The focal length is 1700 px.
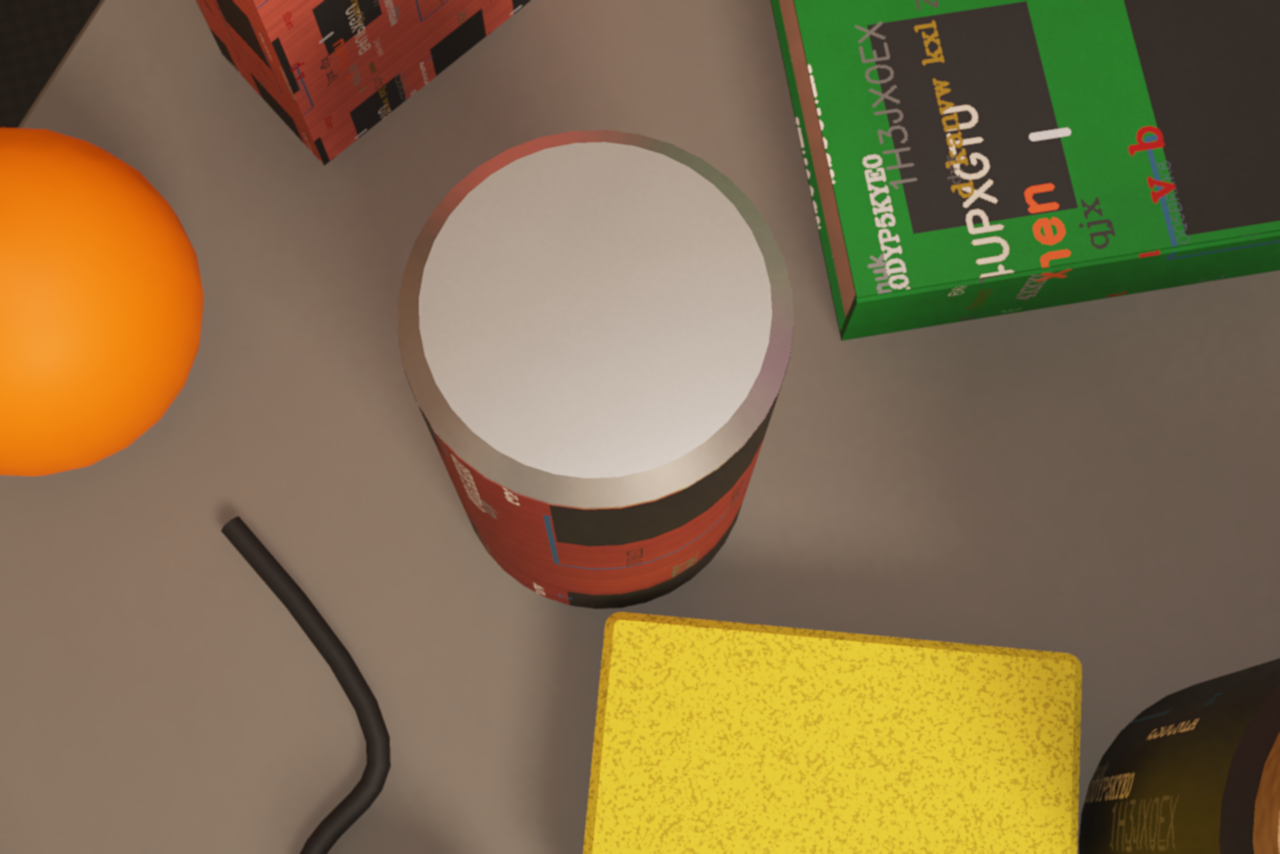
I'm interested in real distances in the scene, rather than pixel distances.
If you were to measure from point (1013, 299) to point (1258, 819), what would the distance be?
0.15 m

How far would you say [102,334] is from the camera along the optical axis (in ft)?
1.13

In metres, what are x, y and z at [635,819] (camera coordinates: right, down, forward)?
(-0.001, 0.081, 0.353)

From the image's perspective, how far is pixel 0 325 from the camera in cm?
33.6

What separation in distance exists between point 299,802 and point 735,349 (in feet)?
0.55

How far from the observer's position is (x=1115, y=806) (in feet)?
1.14

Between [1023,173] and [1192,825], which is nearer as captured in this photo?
[1192,825]

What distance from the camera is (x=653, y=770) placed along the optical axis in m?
0.36

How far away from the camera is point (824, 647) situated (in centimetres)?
36.2

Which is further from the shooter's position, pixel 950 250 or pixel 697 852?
pixel 950 250

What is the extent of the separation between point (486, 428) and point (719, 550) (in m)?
0.13

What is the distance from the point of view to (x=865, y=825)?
35.3 centimetres

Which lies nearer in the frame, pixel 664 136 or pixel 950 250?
pixel 950 250

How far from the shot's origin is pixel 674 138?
0.42 meters

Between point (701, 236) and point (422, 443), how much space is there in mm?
136

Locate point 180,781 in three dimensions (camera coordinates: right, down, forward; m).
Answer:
(-0.102, 0.079, 0.379)

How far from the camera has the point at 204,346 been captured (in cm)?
40.4
